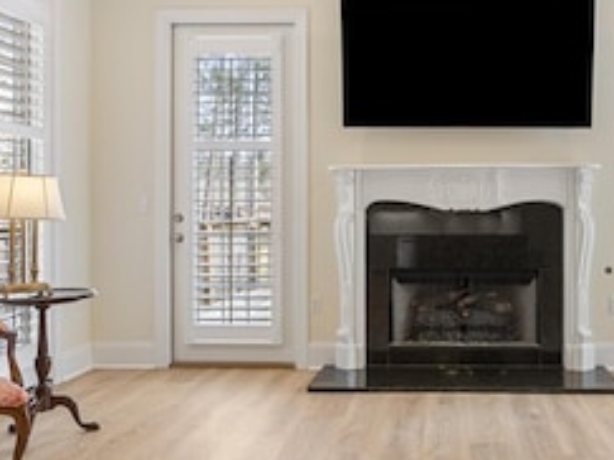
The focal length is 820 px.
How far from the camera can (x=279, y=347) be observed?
19.2 ft

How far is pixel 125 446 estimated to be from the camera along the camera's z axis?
409 cm

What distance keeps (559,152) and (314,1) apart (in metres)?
1.99

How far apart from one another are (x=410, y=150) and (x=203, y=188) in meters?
1.48

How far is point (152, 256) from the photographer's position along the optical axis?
5979mm

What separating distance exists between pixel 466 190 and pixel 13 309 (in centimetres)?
286

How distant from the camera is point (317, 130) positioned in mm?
5761

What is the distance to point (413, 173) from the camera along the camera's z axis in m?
5.51

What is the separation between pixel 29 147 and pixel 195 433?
6.93 ft

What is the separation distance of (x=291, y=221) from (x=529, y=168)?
1677 millimetres

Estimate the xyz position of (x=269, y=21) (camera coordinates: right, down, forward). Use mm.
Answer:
(-235, -1442, 5809)

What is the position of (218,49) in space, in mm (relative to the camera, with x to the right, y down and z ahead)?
(-588, -1266, 5937)

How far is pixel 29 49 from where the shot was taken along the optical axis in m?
5.25

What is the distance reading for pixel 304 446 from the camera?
3.95 m

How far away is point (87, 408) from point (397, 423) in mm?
1816

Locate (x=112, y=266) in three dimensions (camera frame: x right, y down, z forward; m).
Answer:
(-1.32, 0.26, 6.03)

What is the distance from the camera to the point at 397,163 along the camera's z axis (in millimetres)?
5635

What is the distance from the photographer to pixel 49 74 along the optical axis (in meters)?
5.49
